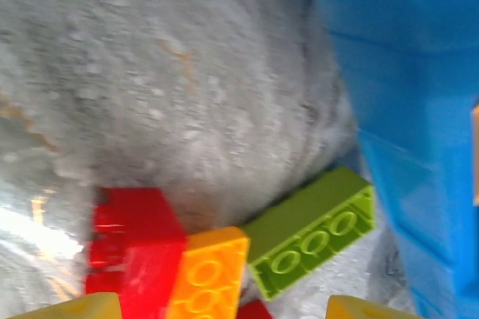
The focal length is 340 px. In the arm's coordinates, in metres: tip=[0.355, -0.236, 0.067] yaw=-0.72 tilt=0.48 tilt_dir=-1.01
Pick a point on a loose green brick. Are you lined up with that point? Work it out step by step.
Loose green brick: pixel (313, 242)
Going straight down, the gripper lands at: (183, 251)
Error right in the image ≈ 0.066 m
Error up in the image ≈ -0.033 m (measured parallel to the ground, though from here the point appears above the landing spot)
Image right, in the arm's axes = (cos(yaw), sin(yaw)) = (cos(-0.72), sin(-0.72)) = (0.752, -0.659)
Image up, in the arm's axes = (-sin(yaw), cos(yaw)) = (0.659, 0.752)
Move = error right * image right + error up * image up = 0.066 * (0.752, -0.659) + (-0.033) * (0.659, 0.752) = (0.028, -0.068) m
New position = tip + move = (0.355, -0.236) + (0.028, -0.068) = (0.383, -0.304) m
Length of the move = sqrt(0.028^2 + (-0.068)^2) = 0.074 m
Lined up (within 0.02 m)? 0.074 >= 0.02, so no
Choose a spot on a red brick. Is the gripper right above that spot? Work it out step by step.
Red brick: pixel (136, 268)
Going straight down, the gripper lands at: (183, 251)
Error right in the image ≈ -0.016 m
Error up in the image ≈ -0.001 m
Image right, in the arm's axes = (cos(yaw), sin(yaw)) = (cos(-0.72), sin(-0.72)) = (0.752, -0.659)
Image up, in the arm's axes = (-sin(yaw), cos(yaw)) = (0.659, 0.752)
Move = error right * image right + error up * image up = -0.016 * (0.752, -0.659) + (-0.001) * (0.659, 0.752) = (-0.013, 0.010) m
New position = tip + move = (0.355, -0.236) + (-0.013, 0.010) = (0.342, -0.226) m
Length of the move = sqrt((-0.013)^2 + 0.010^2) = 0.016 m
Lined up (within 0.02 m)? 0.016 < 0.02, so yes
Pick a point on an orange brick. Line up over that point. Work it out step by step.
Orange brick: pixel (206, 297)
Going straight down, the gripper lands at: (183, 251)
Error right in the image ≈ 0.010 m
Error up in the image ≈ -0.039 m
Image right, in the arm's axes = (cos(yaw), sin(yaw)) = (cos(-0.72), sin(-0.72)) = (0.752, -0.659)
Image up, in the arm's axes = (-sin(yaw), cos(yaw)) = (0.659, 0.752)
Move = error right * image right + error up * image up = 0.010 * (0.752, -0.659) + (-0.039) * (0.659, 0.752) = (-0.018, -0.036) m
New position = tip + move = (0.355, -0.236) + (-0.018, -0.036) = (0.337, -0.272) m
Length of the move = sqrt((-0.018)^2 + (-0.036)^2) = 0.040 m
Lined up before the move (within 0.02 m)? 0.040 >= 0.02, so no
